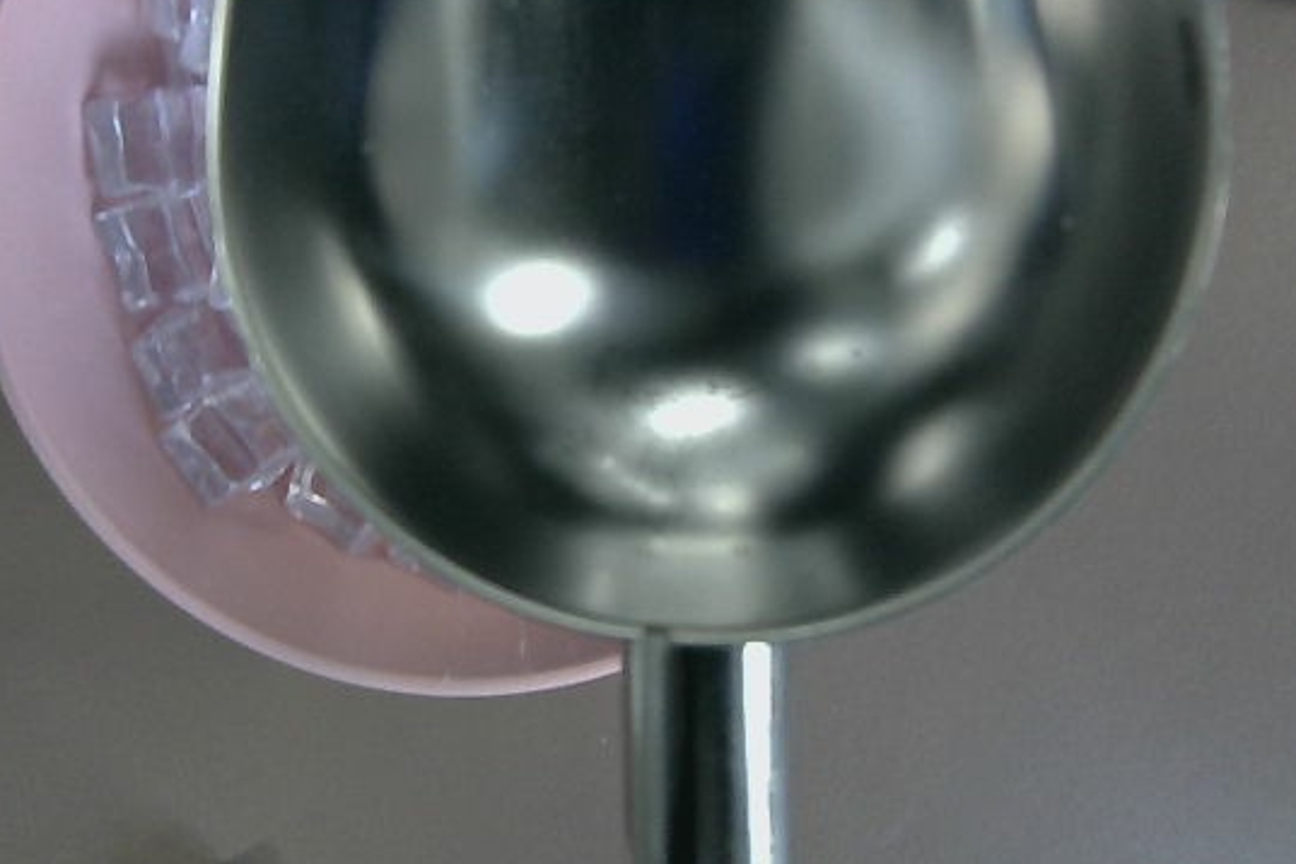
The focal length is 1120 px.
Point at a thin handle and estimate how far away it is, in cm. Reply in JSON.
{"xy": [705, 720], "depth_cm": 10.7}
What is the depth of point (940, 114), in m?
0.119
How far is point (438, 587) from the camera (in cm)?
24.7
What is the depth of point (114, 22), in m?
0.238
